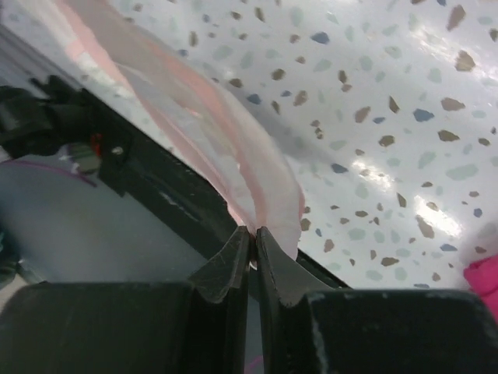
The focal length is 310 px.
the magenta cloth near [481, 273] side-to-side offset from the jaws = 22 centimetres right.
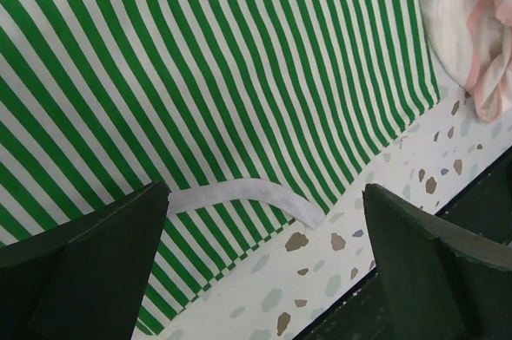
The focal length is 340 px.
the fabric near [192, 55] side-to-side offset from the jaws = 4 centimetres left.
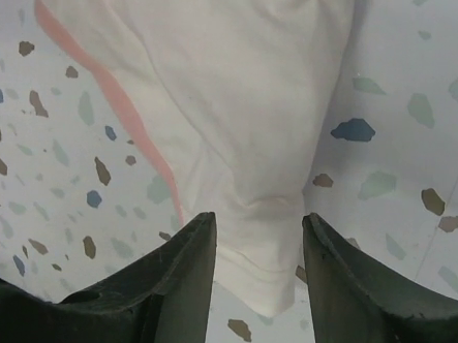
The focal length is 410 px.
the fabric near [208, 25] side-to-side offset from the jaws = 2 centimetres left.
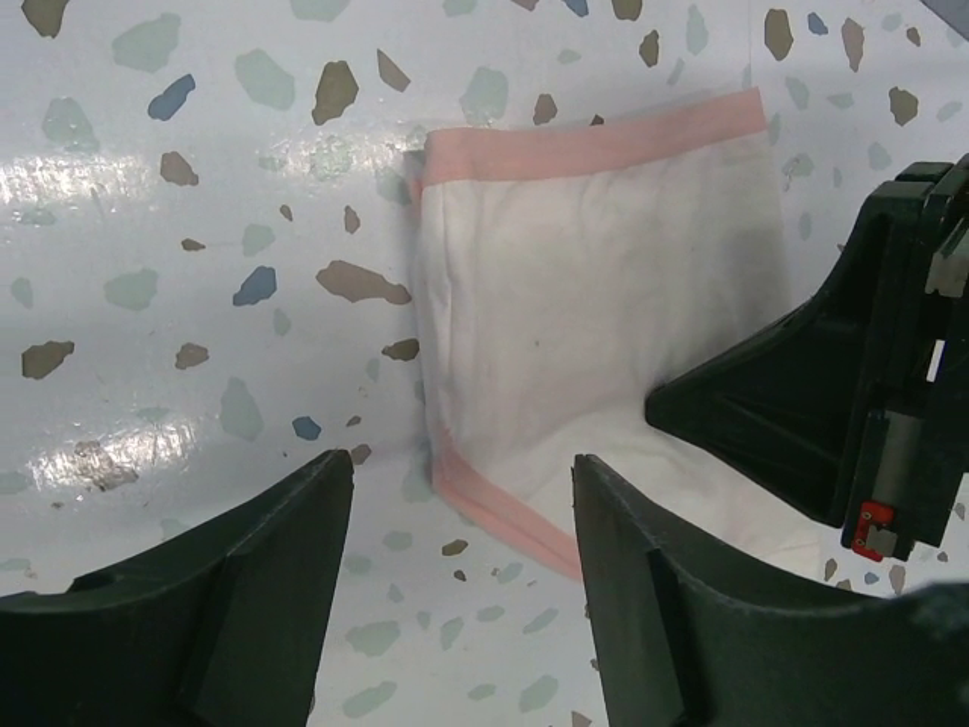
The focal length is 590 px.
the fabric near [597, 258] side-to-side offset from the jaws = 5 centimetres right.
